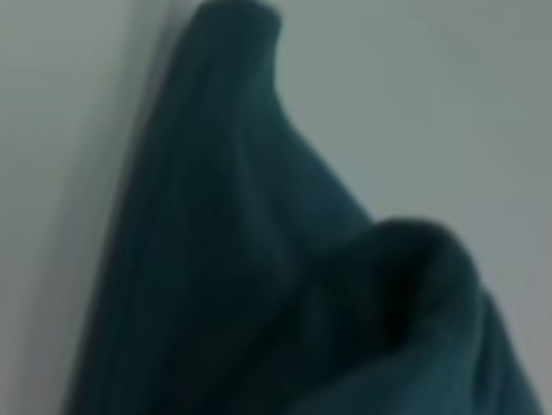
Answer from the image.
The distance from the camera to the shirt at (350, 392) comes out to 21.0 cm.
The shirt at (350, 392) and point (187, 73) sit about 7.1 cm from each other.
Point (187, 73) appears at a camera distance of 24.5 cm.
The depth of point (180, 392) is 22.1 cm.
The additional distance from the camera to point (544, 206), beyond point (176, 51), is 17.6 cm.
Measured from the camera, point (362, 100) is 32.6 cm away.
